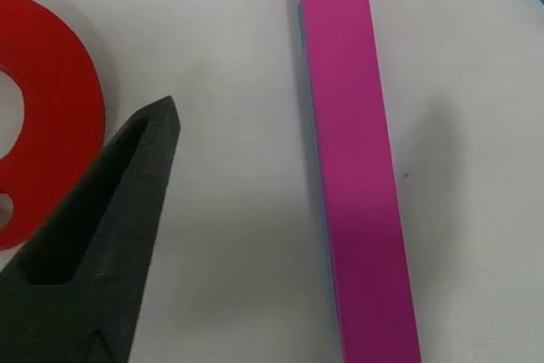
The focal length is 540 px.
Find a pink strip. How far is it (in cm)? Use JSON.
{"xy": [356, 188], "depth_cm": 14.1}
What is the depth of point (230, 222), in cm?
14.2
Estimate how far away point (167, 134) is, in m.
0.116
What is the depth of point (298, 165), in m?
0.151
